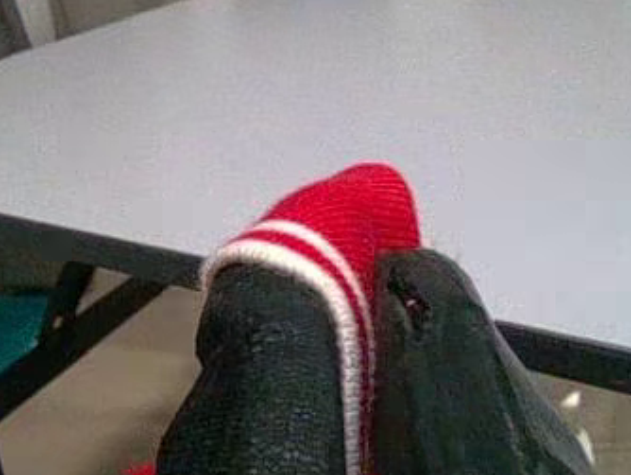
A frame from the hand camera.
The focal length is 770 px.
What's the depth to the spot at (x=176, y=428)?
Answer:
6.7 cm.
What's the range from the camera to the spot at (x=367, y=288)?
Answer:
8.5 cm.
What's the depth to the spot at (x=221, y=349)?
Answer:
7.2 cm.
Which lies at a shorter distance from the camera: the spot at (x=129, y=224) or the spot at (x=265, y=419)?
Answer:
The spot at (x=265, y=419).
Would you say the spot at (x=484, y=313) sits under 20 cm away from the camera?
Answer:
Yes.
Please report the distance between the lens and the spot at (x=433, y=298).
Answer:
7.8 cm.
